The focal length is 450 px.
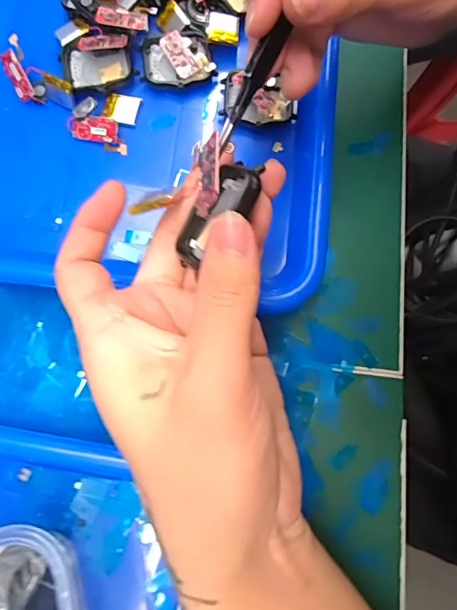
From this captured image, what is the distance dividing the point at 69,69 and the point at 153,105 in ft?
0.198

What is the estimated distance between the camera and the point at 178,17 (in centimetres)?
26.2

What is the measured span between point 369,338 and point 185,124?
17.4 centimetres

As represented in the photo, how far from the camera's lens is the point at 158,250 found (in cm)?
19.0

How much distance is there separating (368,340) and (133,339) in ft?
0.534

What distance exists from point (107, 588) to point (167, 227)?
19.1 cm

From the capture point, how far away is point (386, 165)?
28.1 cm

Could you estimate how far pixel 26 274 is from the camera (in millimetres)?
241

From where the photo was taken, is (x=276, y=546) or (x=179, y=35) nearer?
(x=276, y=546)

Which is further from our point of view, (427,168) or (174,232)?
(427,168)

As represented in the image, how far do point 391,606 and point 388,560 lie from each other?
1.9cm

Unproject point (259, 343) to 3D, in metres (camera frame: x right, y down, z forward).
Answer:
(0.013, 0.013, 0.198)

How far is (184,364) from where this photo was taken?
0.148 metres

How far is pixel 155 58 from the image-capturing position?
0.269m

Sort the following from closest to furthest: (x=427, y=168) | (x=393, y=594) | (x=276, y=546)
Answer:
(x=276, y=546)
(x=393, y=594)
(x=427, y=168)

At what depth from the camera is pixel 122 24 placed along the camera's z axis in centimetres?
24.9

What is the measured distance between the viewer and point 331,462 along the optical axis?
0.270 metres

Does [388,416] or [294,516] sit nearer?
[294,516]

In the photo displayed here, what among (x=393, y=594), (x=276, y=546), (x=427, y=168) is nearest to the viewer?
(x=276, y=546)

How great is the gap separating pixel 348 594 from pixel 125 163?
239mm

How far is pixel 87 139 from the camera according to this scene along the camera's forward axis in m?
0.265

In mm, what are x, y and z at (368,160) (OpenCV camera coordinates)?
(92, -98, 281)

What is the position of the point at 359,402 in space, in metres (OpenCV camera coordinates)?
(0.075, 0.051, 0.272)
